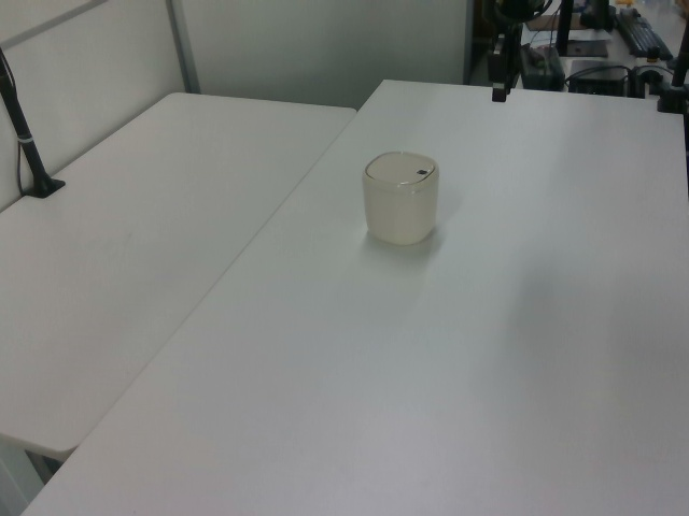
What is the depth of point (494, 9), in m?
0.928
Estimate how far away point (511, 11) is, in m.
0.921
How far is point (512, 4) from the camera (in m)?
0.916
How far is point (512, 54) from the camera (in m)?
0.970
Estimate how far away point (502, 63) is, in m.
0.946
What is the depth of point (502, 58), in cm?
93.7
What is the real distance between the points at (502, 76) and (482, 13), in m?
0.095
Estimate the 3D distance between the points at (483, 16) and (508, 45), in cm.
5.5
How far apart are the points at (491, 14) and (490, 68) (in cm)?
7.4
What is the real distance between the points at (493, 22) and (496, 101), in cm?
12.9
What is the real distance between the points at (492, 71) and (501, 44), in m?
0.040
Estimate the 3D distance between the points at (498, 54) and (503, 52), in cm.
0.6
